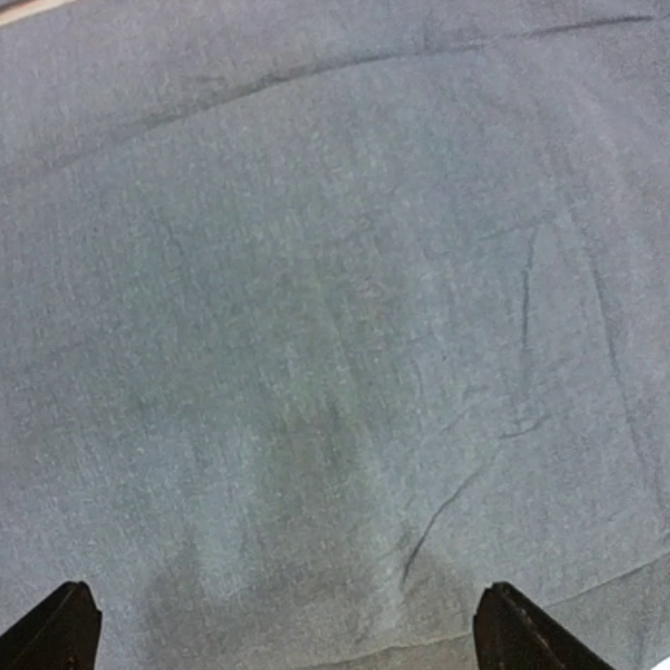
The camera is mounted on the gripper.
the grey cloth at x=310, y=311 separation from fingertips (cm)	13.4
